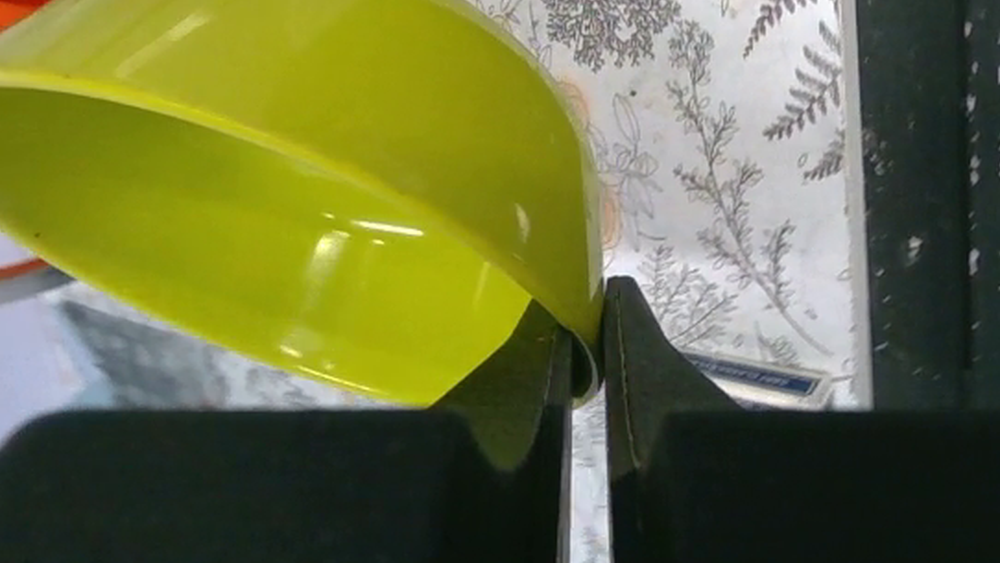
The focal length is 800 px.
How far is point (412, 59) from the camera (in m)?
0.105
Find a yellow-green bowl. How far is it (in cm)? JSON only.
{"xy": [261, 135], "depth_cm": 8.8}
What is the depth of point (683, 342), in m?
0.322
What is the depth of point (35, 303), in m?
0.684
